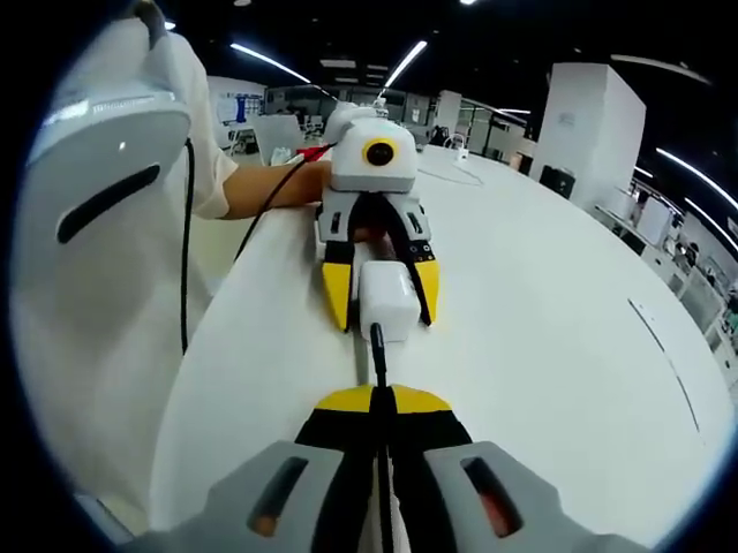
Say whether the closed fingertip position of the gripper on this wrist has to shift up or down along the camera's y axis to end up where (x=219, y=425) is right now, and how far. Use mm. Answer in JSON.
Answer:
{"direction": "down", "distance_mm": 25}

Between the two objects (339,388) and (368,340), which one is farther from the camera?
(368,340)

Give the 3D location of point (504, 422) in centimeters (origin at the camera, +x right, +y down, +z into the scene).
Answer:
(7.6, 8.8, 12.0)

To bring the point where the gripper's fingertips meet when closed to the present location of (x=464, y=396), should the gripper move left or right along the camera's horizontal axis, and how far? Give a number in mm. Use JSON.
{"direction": "right", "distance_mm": 40}

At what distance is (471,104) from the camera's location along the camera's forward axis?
4742 mm

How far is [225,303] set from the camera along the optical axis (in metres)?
0.168

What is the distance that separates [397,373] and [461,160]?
112.9 cm

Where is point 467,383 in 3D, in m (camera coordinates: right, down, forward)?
(0.056, 0.067, 0.143)

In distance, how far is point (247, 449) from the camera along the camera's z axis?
0.090 m

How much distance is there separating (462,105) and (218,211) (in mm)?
6735

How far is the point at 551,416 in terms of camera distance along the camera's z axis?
0.120 metres

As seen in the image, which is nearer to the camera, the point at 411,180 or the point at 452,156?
the point at 411,180

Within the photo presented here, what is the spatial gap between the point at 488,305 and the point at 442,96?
6.713 m

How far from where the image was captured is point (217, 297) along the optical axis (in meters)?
0.171

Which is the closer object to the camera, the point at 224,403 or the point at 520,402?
the point at 224,403

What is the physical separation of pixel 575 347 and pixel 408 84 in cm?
682.7

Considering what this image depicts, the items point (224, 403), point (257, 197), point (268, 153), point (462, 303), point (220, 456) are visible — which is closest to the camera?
point (220, 456)

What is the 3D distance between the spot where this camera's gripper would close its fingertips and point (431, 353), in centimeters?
4.1

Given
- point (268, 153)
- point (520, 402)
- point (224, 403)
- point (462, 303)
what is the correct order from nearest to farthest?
point (224, 403) < point (520, 402) < point (462, 303) < point (268, 153)

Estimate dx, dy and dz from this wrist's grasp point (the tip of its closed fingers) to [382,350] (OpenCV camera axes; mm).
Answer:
(-11, -15, 11)

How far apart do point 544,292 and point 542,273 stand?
4.7 cm

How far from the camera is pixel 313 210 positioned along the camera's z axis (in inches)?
12.82

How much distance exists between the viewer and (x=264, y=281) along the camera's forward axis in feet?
0.642

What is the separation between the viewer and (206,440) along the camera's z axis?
3.36 inches

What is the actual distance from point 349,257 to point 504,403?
15.1 centimetres

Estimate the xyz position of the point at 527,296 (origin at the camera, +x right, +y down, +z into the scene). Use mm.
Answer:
(157, 16, 230)

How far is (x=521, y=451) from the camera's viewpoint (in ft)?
0.337
